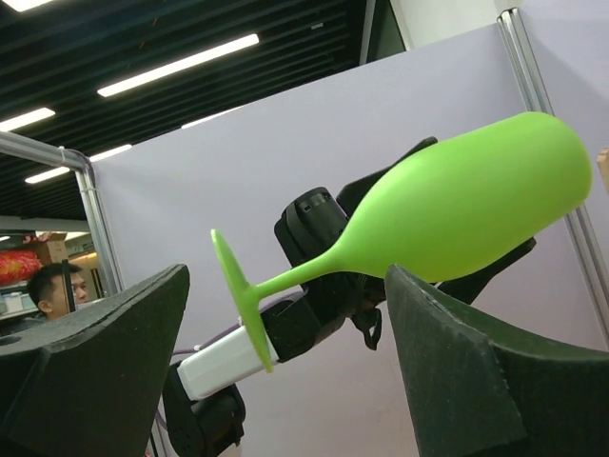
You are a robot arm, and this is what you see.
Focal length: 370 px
distance camera the spot at pixel (211, 69)
(Unit: millimetres) -> About 2742 millimeters.
Camera-to-spot at pixel (154, 442) range? (Unit: millimetres) -> About 843 millimeters.
How long would a straight line from the spot at pixel (433, 418) to the spot at pixel (39, 32) be? (Unit: millimetres) -> About 2494 millimeters.
How far is the spot at pixel (486, 212) from where the picture was taken? (Unit: millimetres) -> About 172 millimeters.
Is the spot at pixel (39, 32) set back farther from the camera than the spot at pixel (433, 418)? -> Yes.
